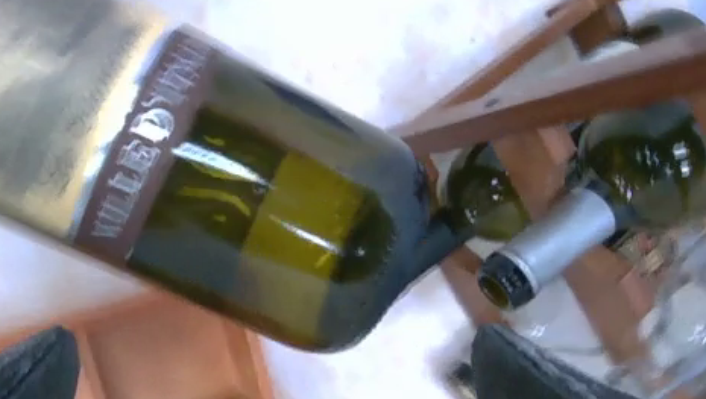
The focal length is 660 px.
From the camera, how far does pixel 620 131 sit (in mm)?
338

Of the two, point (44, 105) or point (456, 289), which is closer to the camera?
point (44, 105)

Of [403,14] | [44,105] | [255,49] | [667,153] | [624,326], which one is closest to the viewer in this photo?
[44,105]

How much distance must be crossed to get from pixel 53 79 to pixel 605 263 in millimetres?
282

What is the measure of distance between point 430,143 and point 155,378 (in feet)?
0.695

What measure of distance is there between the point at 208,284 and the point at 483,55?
1.209 ft

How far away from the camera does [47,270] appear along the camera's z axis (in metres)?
0.349

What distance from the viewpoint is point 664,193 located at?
1.079ft

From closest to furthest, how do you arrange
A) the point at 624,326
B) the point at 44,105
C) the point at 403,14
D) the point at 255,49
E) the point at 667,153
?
the point at 44,105
the point at 667,153
the point at 624,326
the point at 255,49
the point at 403,14

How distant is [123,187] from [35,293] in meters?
0.228

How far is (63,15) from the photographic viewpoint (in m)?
0.157

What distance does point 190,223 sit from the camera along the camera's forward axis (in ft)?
0.541

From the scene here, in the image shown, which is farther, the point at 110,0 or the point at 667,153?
the point at 667,153

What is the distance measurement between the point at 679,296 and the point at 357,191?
24.1 centimetres

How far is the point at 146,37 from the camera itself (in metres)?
0.164

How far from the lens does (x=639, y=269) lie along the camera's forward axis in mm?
340

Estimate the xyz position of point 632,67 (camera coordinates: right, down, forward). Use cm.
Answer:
(10.6, -5.0, 26.6)

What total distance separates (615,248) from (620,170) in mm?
40

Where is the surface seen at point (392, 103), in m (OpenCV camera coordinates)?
(0.026, -0.064, 0.457)

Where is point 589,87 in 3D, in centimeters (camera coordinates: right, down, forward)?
(9.6, -4.5, 28.2)

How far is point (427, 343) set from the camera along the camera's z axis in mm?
457

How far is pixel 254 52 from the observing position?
41.4 centimetres

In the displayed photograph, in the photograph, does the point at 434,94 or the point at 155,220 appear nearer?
the point at 155,220
